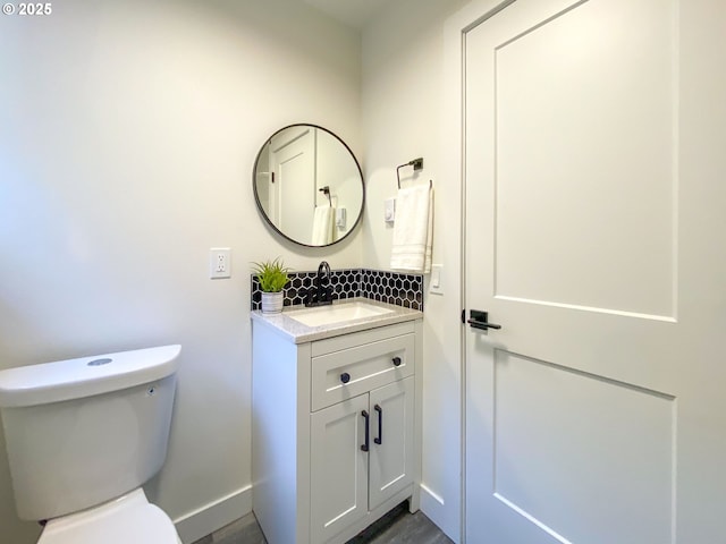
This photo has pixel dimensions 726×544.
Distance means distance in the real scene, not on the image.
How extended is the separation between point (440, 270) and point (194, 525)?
152 centimetres

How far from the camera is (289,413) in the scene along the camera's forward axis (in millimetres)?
1145

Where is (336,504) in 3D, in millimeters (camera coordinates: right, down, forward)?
(-102, 891, 1203)

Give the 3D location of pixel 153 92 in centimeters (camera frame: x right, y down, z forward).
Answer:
(-82, -71, 124)

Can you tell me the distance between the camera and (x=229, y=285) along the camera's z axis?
1426 mm

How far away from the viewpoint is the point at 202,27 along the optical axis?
1.33 meters

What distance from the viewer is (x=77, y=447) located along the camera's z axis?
0.96 metres

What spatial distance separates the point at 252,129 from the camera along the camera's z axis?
4.84 feet

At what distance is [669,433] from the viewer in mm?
836

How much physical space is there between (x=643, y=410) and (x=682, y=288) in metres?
0.35

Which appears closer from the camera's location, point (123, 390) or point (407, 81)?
point (123, 390)

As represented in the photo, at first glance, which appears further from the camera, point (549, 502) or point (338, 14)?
point (338, 14)

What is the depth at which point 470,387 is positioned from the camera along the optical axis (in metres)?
1.28

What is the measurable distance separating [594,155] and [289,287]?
4.33ft

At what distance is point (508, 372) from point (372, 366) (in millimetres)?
519

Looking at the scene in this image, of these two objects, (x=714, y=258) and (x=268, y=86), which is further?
(x=268, y=86)

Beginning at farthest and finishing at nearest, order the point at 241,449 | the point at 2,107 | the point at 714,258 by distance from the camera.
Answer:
1. the point at 241,449
2. the point at 2,107
3. the point at 714,258

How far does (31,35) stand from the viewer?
104cm

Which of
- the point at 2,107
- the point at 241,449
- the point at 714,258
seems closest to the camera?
the point at 714,258

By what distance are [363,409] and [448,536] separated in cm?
69

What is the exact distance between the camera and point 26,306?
1054 mm

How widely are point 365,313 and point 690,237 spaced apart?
4.00 feet

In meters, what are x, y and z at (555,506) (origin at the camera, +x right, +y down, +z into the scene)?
(0.64, 0.78, 1.05)
